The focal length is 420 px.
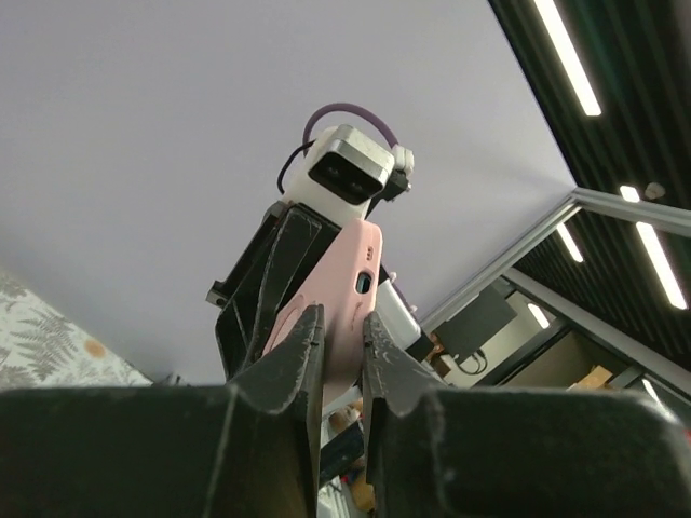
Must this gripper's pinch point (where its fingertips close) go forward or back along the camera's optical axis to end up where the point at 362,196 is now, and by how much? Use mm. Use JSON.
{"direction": "forward", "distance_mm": 126}

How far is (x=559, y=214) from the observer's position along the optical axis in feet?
3.13

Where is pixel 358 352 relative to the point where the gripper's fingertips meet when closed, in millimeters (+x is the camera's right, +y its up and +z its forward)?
(6, -8, -19)

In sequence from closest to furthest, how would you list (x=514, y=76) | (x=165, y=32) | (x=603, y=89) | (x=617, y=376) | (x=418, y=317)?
(x=165, y=32) < (x=514, y=76) < (x=418, y=317) < (x=603, y=89) < (x=617, y=376)

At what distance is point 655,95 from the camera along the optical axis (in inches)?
81.27

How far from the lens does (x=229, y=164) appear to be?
2.528 feet

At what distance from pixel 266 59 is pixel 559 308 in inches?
198.42

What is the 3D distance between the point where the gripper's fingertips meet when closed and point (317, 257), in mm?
134

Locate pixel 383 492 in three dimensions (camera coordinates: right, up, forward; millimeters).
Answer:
(6, -39, 71)

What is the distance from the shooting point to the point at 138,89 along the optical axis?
0.70 m

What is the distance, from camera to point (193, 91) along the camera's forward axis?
2.353ft

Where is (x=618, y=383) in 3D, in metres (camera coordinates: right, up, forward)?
(2.573, -1.147, 3.953)

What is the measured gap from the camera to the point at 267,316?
0.25m

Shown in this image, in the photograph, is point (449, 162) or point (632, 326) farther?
point (632, 326)

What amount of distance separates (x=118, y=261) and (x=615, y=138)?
279.5 centimetres

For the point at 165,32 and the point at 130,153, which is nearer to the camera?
the point at 165,32

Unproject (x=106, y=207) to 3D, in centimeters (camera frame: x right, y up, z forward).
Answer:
(-43.1, 9.9, 74.9)

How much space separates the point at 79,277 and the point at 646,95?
2559mm

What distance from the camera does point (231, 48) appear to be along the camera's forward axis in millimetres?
707

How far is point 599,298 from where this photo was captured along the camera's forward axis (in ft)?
14.37

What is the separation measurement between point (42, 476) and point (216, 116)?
787 mm

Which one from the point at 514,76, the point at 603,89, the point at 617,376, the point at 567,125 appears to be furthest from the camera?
the point at 617,376

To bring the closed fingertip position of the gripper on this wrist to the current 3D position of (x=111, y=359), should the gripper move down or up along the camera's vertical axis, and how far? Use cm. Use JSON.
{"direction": "down", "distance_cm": 15.5}

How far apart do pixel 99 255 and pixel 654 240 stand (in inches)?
134.95

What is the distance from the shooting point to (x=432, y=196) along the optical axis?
88.0 cm

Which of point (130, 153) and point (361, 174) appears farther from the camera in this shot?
point (130, 153)

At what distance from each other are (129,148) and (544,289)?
5498 mm
